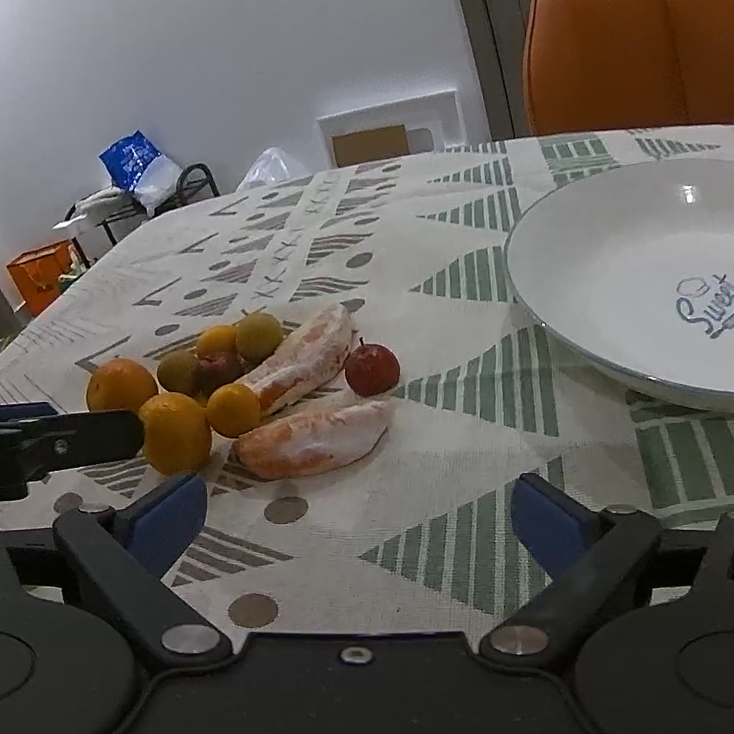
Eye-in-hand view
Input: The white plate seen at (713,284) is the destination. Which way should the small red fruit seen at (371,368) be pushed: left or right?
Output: right
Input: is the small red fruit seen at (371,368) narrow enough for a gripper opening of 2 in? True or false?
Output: true
